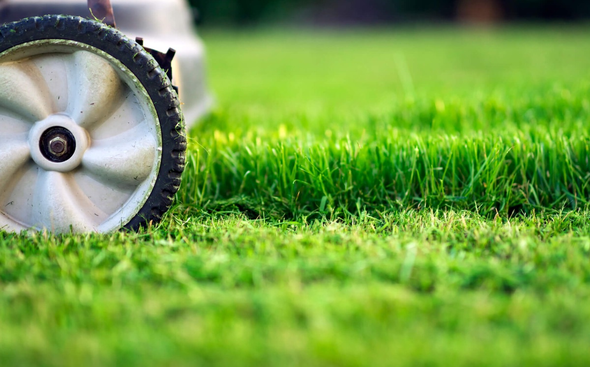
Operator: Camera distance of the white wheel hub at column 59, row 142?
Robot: From the viewpoint of this photo, the white wheel hub at column 59, row 142 is 65.6 cm away.
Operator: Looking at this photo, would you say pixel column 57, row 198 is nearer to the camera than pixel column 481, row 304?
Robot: No
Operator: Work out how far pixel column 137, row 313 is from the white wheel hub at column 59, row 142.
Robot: The distance of pixel column 137, row 313 from the white wheel hub at column 59, row 142 is about 19.8 cm.
